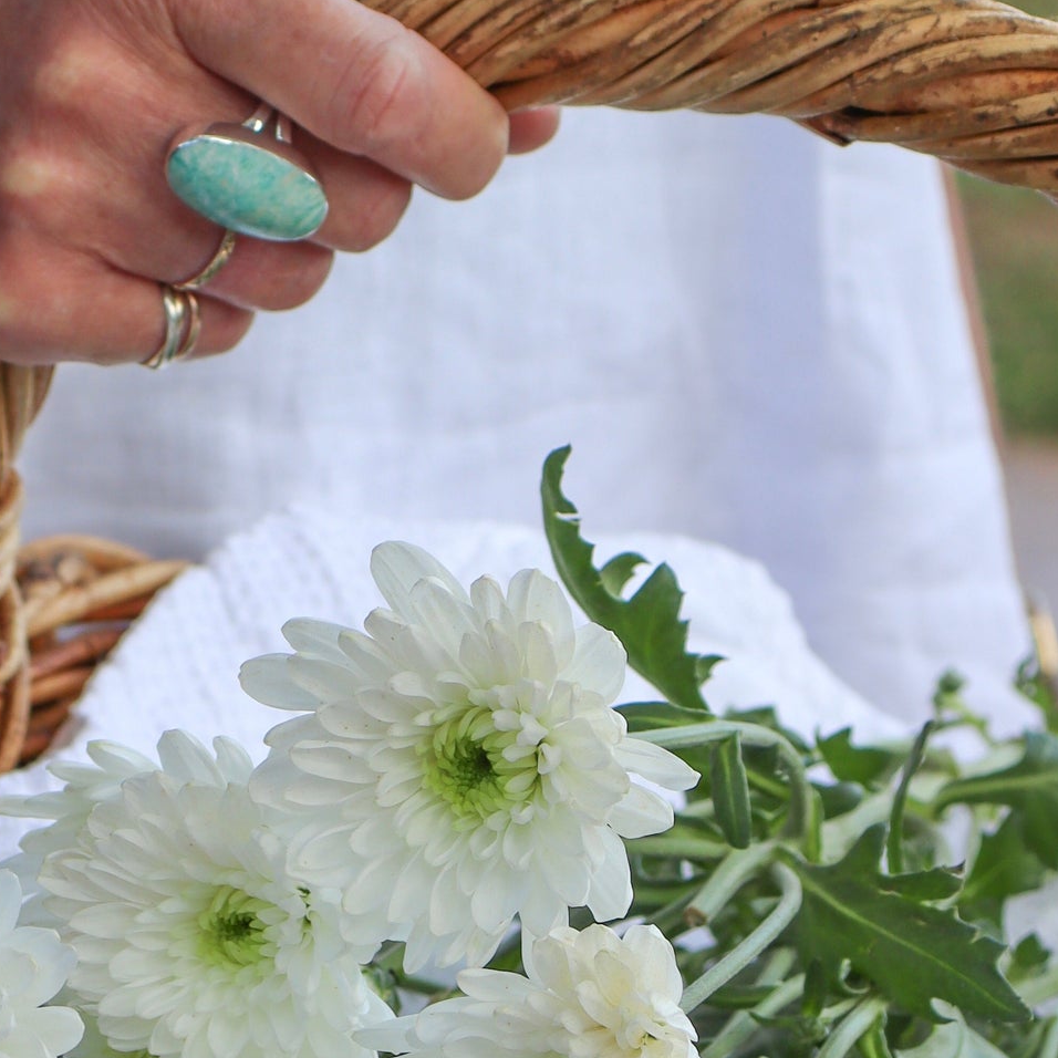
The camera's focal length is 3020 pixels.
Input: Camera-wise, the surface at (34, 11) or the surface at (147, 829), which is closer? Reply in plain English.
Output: The surface at (147, 829) is nearer.
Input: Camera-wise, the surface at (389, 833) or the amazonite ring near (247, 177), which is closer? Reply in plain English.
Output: The surface at (389, 833) is nearer.
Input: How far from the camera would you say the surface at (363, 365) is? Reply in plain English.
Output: Estimated at 28.0 in.
